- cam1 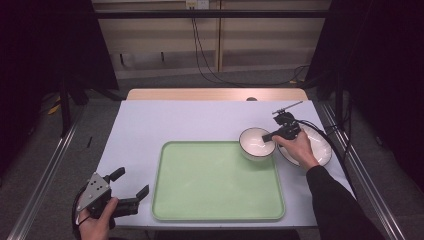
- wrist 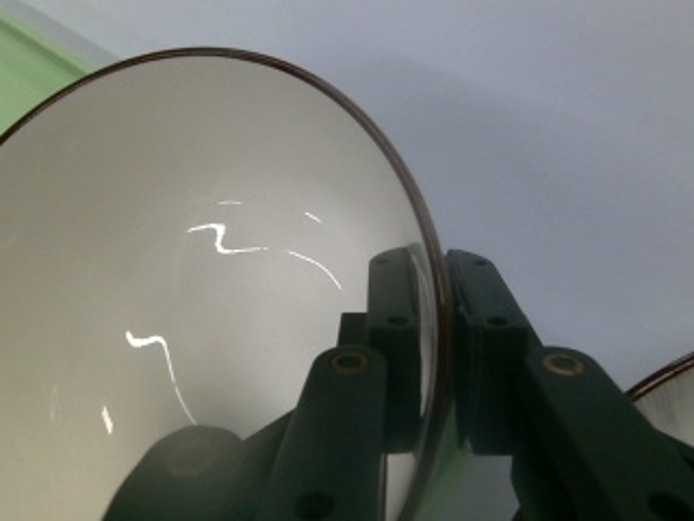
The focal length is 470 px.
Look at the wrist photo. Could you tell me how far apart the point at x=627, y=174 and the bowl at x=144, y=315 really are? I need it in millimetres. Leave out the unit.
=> 155
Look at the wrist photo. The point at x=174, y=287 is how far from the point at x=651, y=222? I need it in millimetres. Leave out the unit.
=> 144
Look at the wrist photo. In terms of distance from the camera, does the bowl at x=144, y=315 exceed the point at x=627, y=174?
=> Yes.
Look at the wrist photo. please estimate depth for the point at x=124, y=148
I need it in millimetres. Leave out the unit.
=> 135
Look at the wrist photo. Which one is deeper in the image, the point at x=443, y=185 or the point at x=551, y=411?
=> point at x=443, y=185
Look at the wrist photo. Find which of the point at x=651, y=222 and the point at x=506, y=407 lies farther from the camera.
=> point at x=651, y=222
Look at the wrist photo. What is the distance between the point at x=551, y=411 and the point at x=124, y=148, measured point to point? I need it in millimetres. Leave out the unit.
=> 126
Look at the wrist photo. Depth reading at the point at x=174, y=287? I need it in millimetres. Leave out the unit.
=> 158
